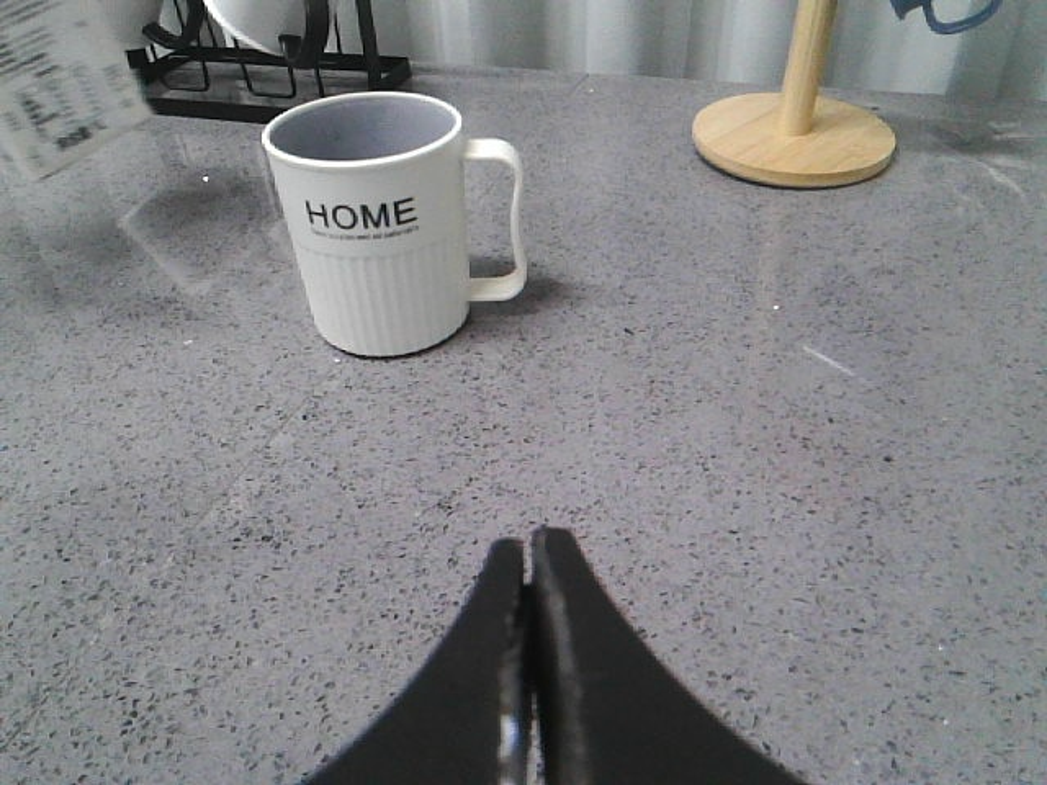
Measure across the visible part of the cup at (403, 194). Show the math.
Real span ≈ 11.1 cm
Endpoints: (374, 92), (444, 339)
Apparent span = √((444 − 374)² + (339 − 92)²) = 257 px
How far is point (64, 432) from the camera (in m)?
0.328
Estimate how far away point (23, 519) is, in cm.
29.0
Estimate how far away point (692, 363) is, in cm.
34.9
